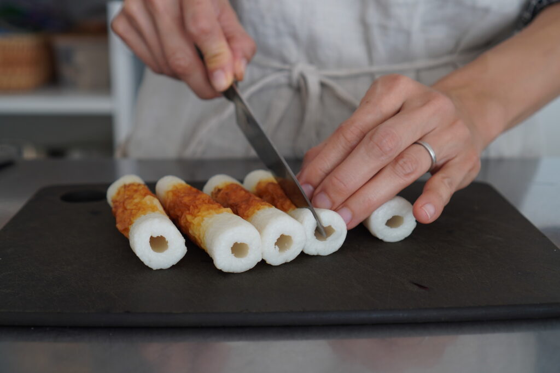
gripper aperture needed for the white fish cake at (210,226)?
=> 2.5 cm, roughly.
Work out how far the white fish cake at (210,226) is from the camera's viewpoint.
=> Estimated at 44.4 cm.
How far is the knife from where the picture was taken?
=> Approximately 51.0 cm.
